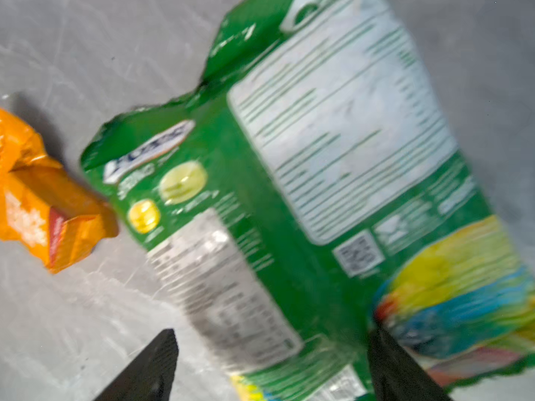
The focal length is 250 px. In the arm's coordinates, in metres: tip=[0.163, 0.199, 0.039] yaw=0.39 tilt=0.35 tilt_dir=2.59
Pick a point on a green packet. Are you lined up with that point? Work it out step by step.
Green packet: at (292, 188)
Where the gripper would land: (274, 343)
Gap right in the picture ≈ 0.006 m
Gap up in the picture ≈ 0.056 m
Picture right, in the arm's axes = (cos(yaw), sin(yaw)) = (cos(0.39), sin(0.39)) = (0.925, 0.380)
Picture up, in the arm's axes = (-sin(yaw), cos(yaw)) = (-0.380, 0.925)
Move = gap right * picture right + gap up * picture up = 0.006 * (0.925, 0.380) + 0.056 * (-0.380, 0.925) = (-0.016, 0.054) m
Target = tip + move = (0.163, 0.199) + (-0.016, 0.054) = (0.147, 0.253) m
Length of the move = sqrt((-0.016)^2 + 0.054^2) = 0.056 m
Lined up (within 0.02 m)? 0.056 >= 0.02, so no
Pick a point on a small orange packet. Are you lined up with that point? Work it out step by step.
Small orange packet: at (34, 207)
Where the gripper would land: (274, 343)
Gap right in the picture ≈ -0.118 m
Gap up in the picture ≈ 0.042 m
Picture right, in the arm's axes = (cos(yaw), sin(yaw)) = (cos(0.39), sin(0.39)) = (0.925, 0.380)
Picture up, in the arm's axes = (-sin(yaw), cos(yaw)) = (-0.380, 0.925)
Move = gap right * picture right + gap up * picture up = -0.118 * (0.925, 0.380) + 0.042 * (-0.380, 0.925) = (-0.125, -0.006) m
Target = tip + move = (0.163, 0.199) + (-0.125, -0.006) = (0.038, 0.193) m
Length of the move = sqrt((-0.125)^2 + (-0.006)^2) = 0.125 m
Lined up (within 0.02 m)? 0.125 >= 0.02, so no
